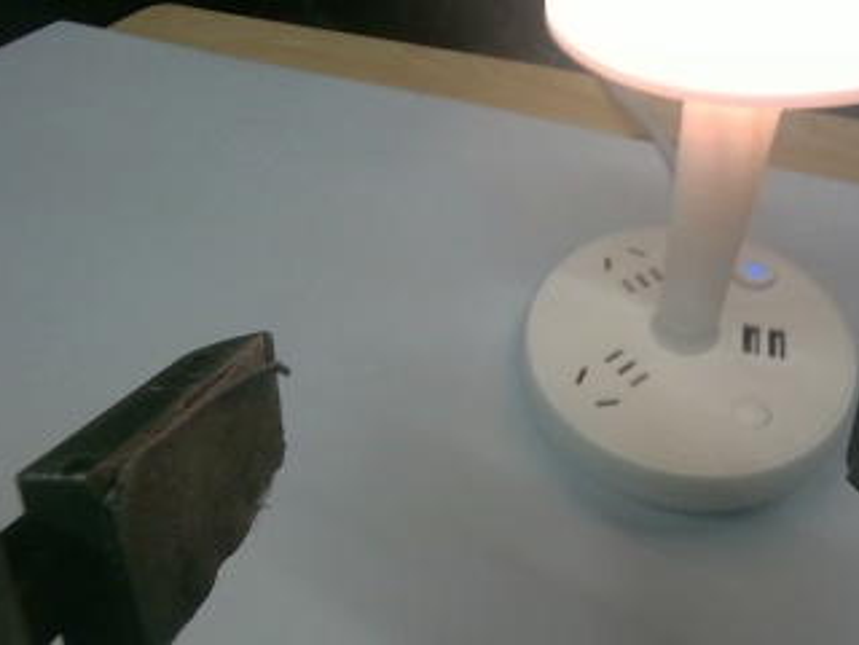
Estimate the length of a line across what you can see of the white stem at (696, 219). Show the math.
True size ≈ 2.1 cm
Edge pixels: (671, 212), (743, 232)
Apparent size = √((743 - 671)² + (232 - 212)²) = 75 px
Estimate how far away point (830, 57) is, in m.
0.12
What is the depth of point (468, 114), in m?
0.37
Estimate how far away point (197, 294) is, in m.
0.29
